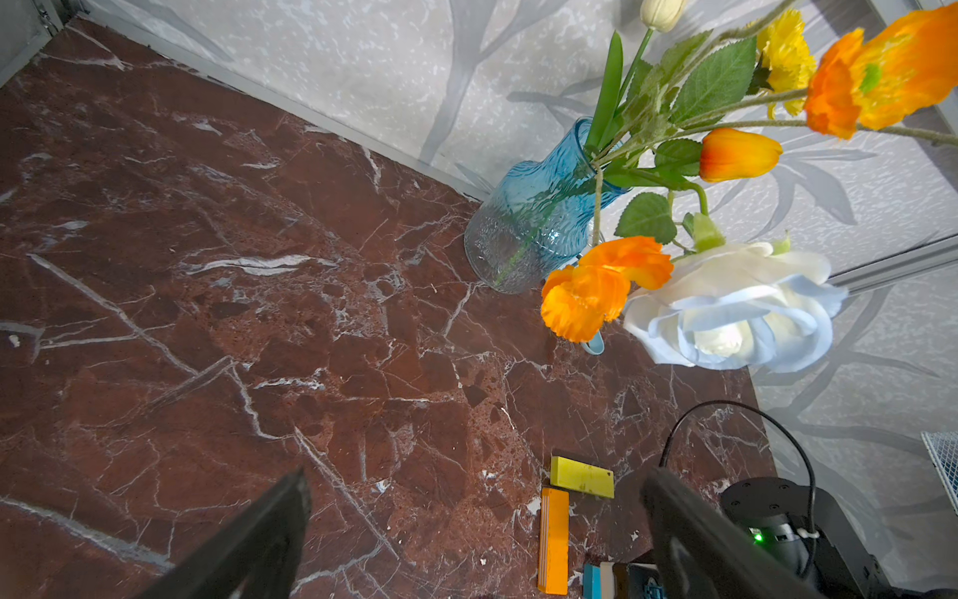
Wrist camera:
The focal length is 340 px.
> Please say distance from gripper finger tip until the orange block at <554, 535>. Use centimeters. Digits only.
33.2
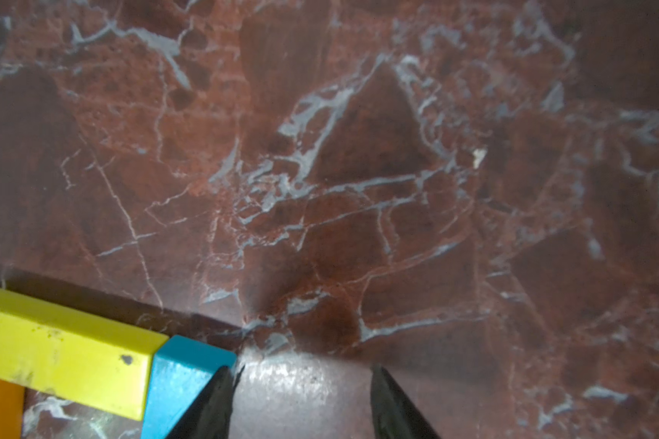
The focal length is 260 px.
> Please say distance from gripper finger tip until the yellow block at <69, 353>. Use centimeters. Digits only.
9.2
